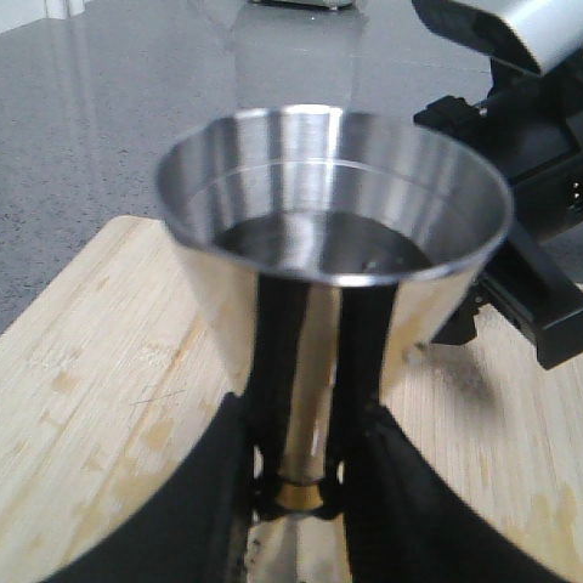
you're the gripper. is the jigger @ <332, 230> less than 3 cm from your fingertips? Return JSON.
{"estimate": false}
